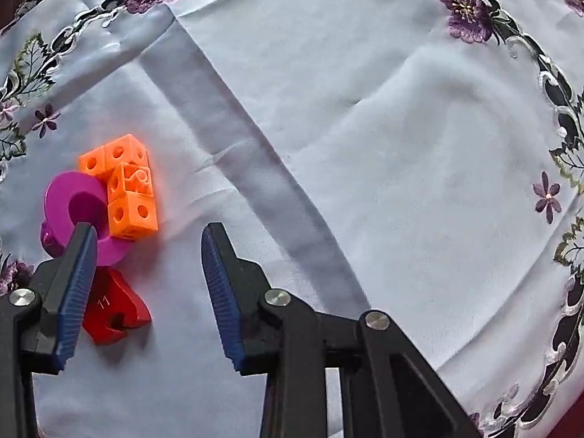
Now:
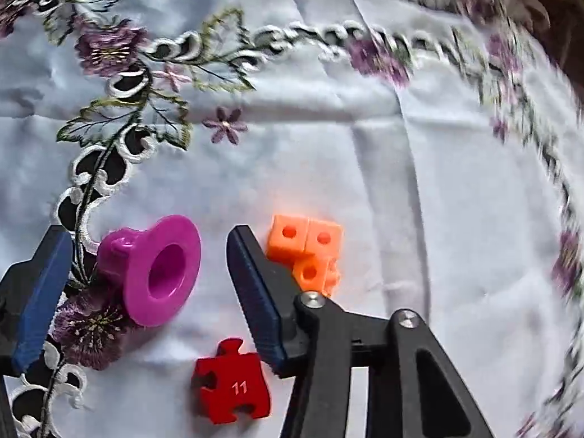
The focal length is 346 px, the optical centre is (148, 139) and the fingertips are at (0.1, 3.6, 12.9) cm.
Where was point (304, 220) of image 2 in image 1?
[100, 149]
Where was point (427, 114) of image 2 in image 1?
[208, 1]
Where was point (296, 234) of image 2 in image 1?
[96, 162]
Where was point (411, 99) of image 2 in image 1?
[190, 0]
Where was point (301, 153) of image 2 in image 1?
[101, 104]
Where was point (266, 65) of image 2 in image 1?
[63, 60]
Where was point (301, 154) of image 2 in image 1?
[101, 104]
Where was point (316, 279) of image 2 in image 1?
[119, 185]
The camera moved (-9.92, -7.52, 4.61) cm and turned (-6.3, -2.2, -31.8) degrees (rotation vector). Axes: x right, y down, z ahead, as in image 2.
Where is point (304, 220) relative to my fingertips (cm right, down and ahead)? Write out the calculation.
In image 1: (100, 149)
Lens distortion: too large to triangulate
Depth ≈ 17.0 cm
Right of the camera ≈ 8.4 cm
Down from the camera ≈ 4.4 cm
Offset = (right, down, depth) − fingertips = (8.4, 4.4, 17.0) − (0.1, 3.6, 12.9) = (8.3, 0.8, 4.1) cm
Between the fingers? no
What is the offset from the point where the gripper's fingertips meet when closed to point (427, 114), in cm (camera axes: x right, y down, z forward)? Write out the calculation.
In image 1: (208, 1)
Lens distortion: too large to triangulate
Depth ≈ 20.5 cm
Right of the camera ≈ 21.9 cm
Down from the camera ≈ -1.9 cm
Offset = (right, down, depth) − fingertips = (21.9, -1.9, 20.5) − (0.1, 3.6, 12.9) = (21.8, -5.5, 7.6) cm
Between the fingers? no
